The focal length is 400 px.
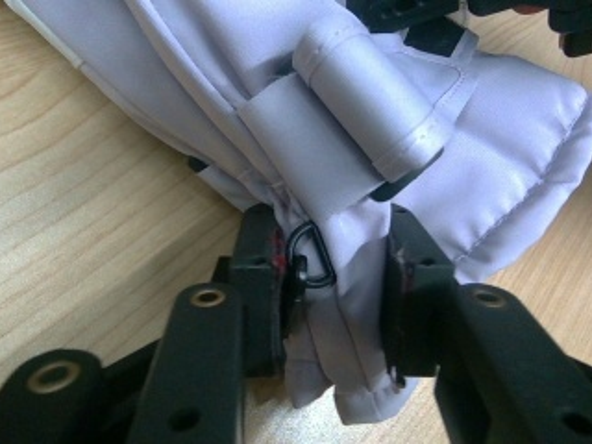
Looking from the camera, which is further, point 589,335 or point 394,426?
point 589,335

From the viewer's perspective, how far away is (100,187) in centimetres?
11.0

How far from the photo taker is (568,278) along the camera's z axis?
16.4 centimetres

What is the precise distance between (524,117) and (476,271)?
2.25 inches

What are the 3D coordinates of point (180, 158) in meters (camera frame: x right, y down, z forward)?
(-0.035, -0.019, 0.121)

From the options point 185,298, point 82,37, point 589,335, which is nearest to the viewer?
point 185,298

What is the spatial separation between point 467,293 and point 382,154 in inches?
1.16

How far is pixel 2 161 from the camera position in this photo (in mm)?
103

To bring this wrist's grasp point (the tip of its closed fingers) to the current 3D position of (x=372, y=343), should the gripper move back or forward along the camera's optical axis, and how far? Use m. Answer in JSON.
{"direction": "back", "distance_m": 0.026}

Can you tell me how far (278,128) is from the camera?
0.264ft

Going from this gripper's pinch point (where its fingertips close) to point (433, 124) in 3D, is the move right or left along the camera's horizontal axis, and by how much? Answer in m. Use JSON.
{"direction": "right", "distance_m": 0.018}

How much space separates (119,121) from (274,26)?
6.2 cm

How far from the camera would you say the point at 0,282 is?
0.310 feet

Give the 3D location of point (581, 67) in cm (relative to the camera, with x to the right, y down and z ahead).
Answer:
(15.6, -8.4, 22.1)

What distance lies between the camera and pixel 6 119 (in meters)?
0.107

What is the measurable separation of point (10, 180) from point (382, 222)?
0.312 feet

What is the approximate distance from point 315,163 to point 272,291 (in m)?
0.027

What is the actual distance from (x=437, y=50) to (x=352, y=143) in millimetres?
49

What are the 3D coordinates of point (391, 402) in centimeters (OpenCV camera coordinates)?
(2.1, 4.0, 9.0)

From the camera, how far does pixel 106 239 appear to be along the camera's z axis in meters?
0.106

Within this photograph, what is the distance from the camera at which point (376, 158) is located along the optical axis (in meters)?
0.076

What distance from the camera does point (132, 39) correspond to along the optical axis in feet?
0.296

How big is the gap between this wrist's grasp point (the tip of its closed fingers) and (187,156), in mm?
48

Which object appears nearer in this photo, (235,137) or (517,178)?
(235,137)

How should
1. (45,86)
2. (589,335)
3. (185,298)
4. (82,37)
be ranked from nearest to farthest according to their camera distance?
1. (185,298)
2. (82,37)
3. (45,86)
4. (589,335)

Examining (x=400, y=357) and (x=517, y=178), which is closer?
(x=400, y=357)

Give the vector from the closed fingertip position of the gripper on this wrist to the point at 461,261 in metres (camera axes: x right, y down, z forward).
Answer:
(0.040, 0.004, 0.000)
